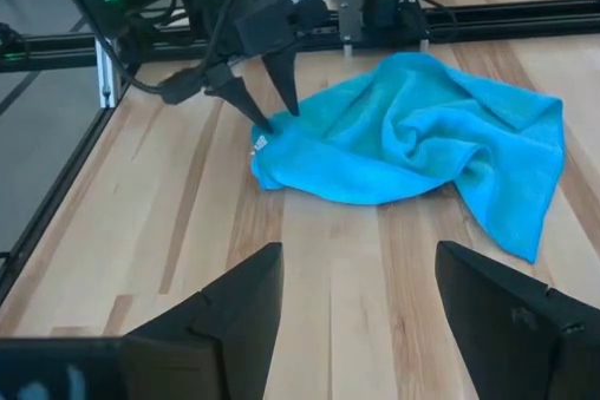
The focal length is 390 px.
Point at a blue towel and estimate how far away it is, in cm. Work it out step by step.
Position in the image: (419, 126)
Edge pixels: (300, 109), (558, 180)
Apparent size = √((558 - 300)² + (180 - 109)²) = 268 px
Actual size ≈ 27.3 cm
Depth = focal length · actual size / apparent size = 390 · 27.3 / 268 = 39.7 cm
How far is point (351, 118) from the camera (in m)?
0.440
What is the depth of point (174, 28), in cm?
60.0
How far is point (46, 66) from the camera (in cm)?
57.9
